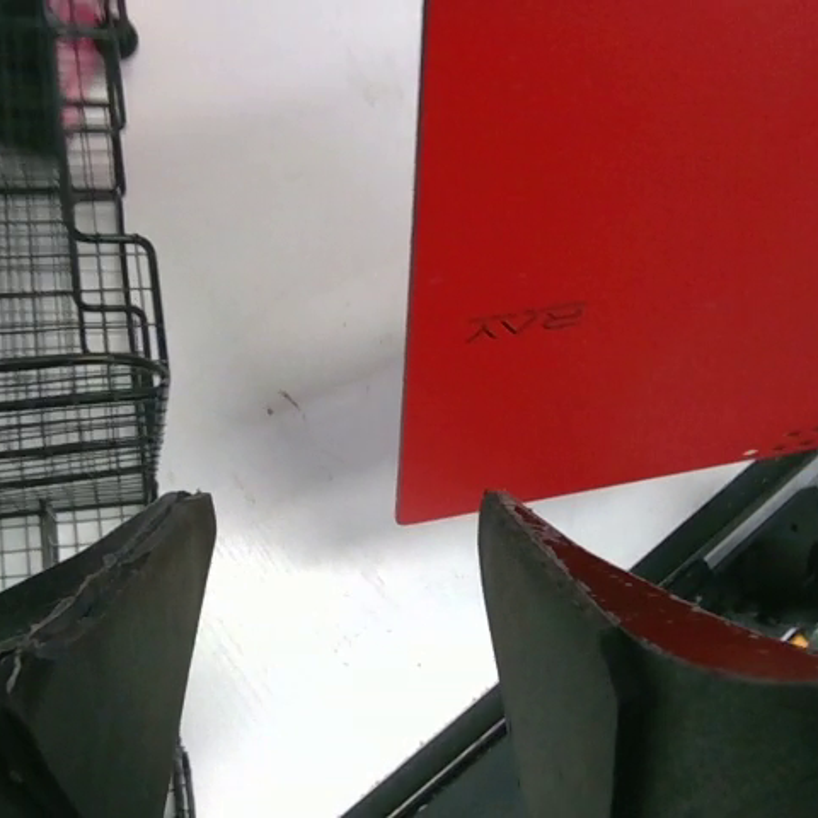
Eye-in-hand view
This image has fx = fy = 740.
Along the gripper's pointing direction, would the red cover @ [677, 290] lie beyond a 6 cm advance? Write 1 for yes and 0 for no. 1
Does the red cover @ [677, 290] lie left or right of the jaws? Right.
